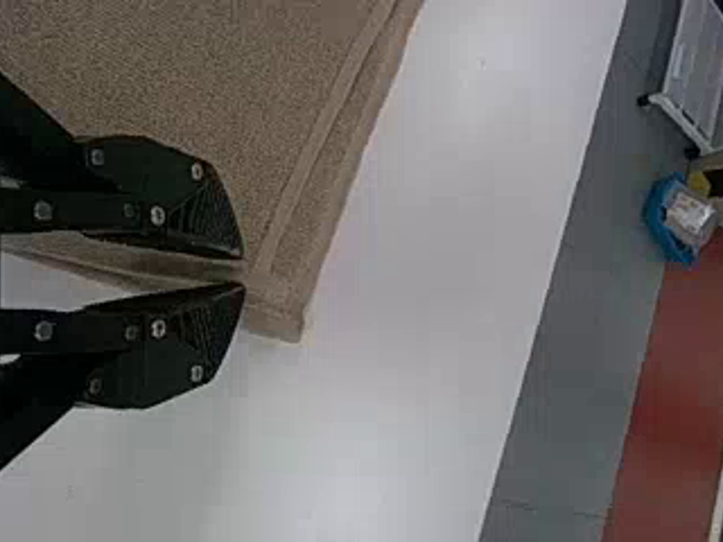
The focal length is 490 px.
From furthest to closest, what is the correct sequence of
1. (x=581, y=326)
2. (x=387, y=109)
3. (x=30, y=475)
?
(x=581, y=326)
(x=387, y=109)
(x=30, y=475)

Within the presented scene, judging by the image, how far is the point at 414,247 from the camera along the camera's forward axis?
30.3cm

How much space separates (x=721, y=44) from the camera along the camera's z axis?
184.0 cm

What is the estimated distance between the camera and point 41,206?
0.435 feet

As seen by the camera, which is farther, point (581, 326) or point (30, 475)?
point (581, 326)

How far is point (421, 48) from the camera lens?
0.302 metres

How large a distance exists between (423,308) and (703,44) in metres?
2.168

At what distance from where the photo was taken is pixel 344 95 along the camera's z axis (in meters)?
0.270

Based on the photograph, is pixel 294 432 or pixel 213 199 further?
pixel 294 432

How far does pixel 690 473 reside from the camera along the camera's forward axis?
6.556 feet

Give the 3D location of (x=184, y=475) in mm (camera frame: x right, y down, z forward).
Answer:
(-85, 99, 245)

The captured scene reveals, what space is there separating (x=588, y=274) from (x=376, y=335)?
1.532 meters

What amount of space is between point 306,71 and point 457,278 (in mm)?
156

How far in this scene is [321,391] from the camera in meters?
0.277

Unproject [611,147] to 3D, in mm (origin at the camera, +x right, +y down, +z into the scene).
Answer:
(887, -438, 1657)

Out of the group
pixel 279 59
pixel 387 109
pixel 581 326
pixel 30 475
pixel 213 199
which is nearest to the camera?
pixel 213 199

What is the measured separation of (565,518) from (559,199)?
5.351 ft

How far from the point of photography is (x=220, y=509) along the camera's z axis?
0.830 ft

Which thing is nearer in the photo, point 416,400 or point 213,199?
point 213,199

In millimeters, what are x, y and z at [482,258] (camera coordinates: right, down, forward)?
(83, -8, 329)

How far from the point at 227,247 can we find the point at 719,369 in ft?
8.512

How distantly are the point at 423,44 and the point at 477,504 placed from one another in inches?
12.16

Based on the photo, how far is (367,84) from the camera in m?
0.276
